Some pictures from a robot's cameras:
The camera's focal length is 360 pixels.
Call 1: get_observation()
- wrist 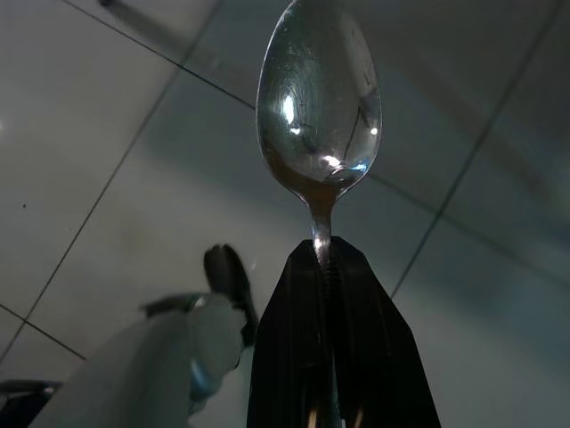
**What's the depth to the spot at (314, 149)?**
0.116 meters

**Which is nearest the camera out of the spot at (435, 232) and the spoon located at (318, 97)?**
The spoon located at (318, 97)

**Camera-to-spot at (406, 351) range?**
0.067 meters

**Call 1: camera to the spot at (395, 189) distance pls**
0.680 meters

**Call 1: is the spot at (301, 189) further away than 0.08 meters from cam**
Yes

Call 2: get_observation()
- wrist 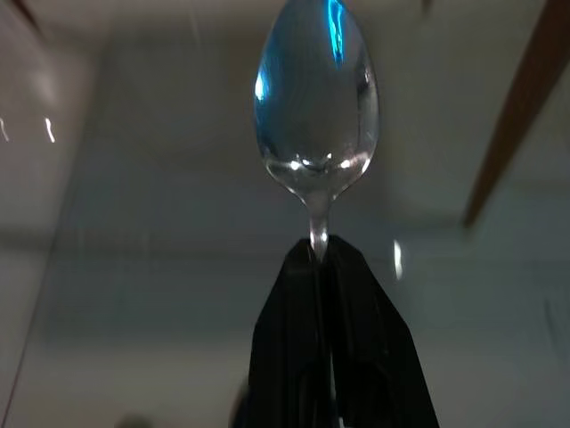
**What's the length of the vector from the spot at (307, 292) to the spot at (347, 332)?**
0.012 meters

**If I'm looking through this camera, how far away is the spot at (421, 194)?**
0.843 meters

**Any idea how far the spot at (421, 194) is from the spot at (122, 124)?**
0.759 meters

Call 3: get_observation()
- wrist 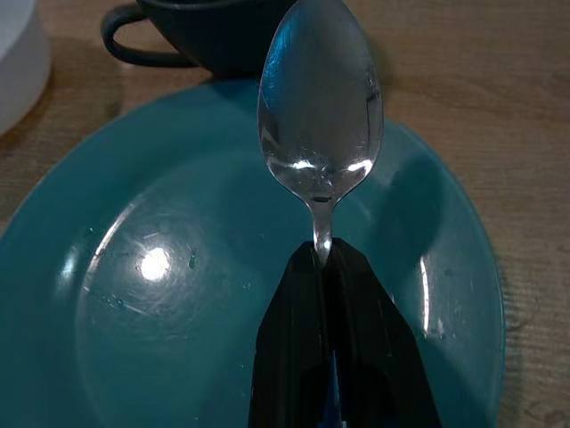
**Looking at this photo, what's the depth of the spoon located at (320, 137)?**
0.114 meters

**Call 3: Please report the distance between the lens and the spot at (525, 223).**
0.146 meters

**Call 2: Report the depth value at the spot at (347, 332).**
0.070 meters

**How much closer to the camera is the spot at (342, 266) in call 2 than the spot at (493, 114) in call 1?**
0.621 meters

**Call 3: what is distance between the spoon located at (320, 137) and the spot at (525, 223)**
0.096 meters

